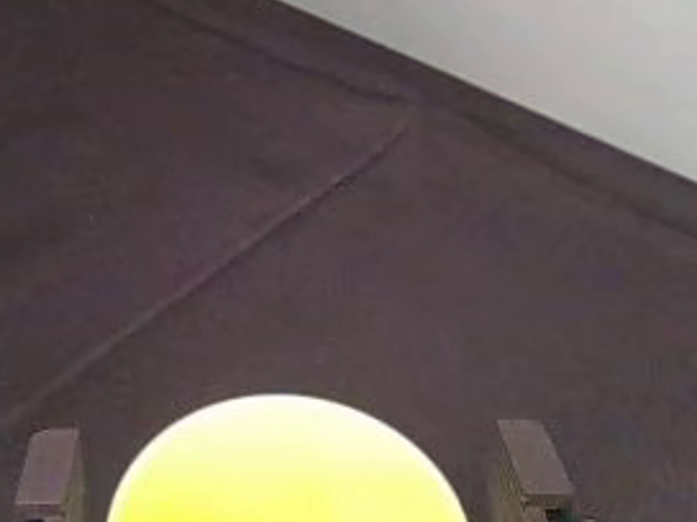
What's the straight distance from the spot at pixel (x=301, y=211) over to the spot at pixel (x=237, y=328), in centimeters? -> About 7.2 cm, straight-line.
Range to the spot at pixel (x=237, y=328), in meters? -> Around 0.348 m.
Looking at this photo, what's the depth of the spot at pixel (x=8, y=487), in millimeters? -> It's 290 mm away.
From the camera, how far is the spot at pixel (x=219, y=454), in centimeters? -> It's roughly 20.2 cm from the lens.
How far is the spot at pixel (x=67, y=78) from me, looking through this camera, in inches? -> It's about 17.9 in away.
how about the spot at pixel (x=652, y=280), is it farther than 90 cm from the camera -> no
